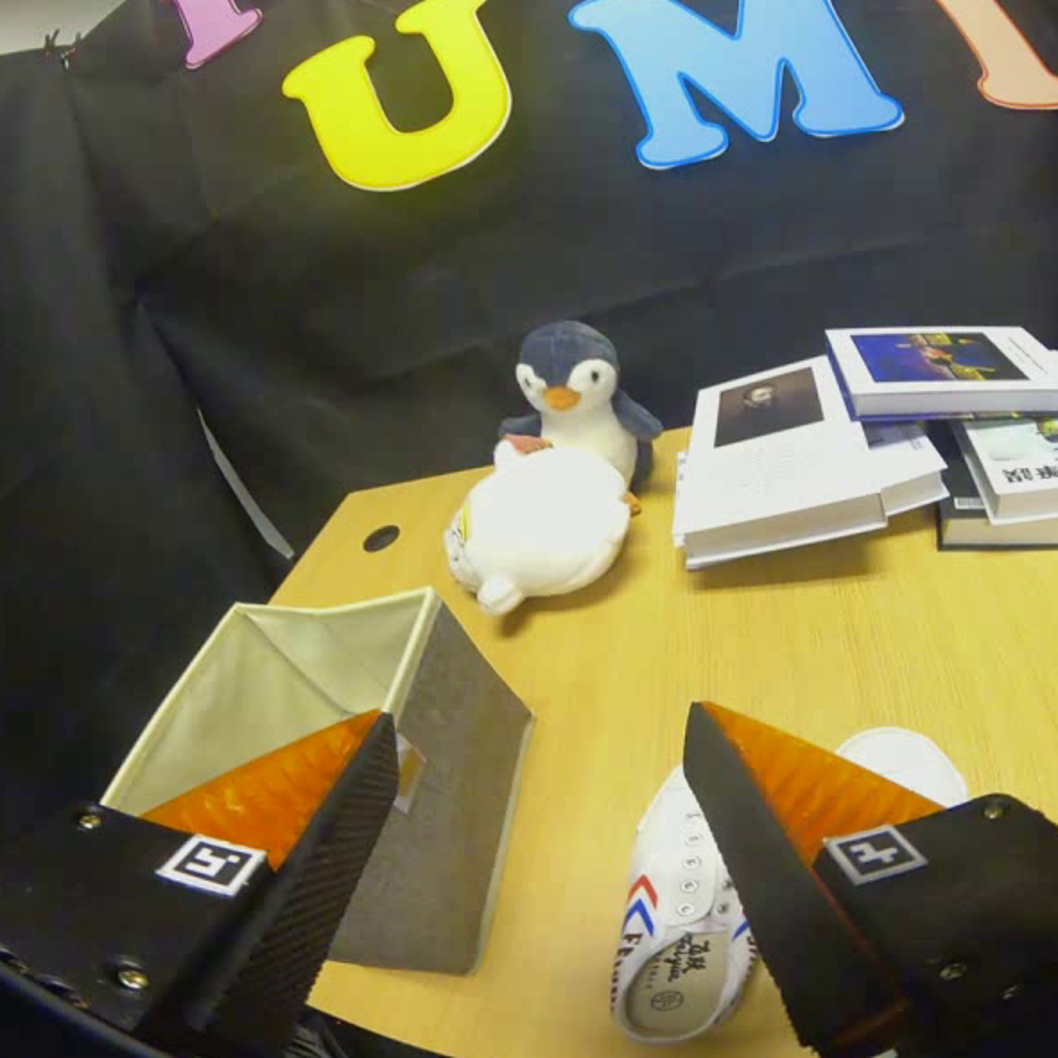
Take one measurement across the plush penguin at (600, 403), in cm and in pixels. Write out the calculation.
Actual size ≈ 16.1 cm
Opposite edges: (517, 369), (662, 428)
Size in pixels = √((662 - 517)² + (428 - 369)²) = 157 px
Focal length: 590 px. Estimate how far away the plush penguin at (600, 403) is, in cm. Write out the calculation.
Distance = focal length · actual size / size in pixels = 590 · 16.1 / 157 = 60.5 cm
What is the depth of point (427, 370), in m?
0.862
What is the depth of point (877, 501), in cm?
37.1
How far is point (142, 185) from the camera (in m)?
0.712
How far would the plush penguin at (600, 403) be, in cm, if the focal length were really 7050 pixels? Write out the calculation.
Distance = focal length · actual size / size in pixels = 7050 · 16.1 / 157 = 723.0 cm
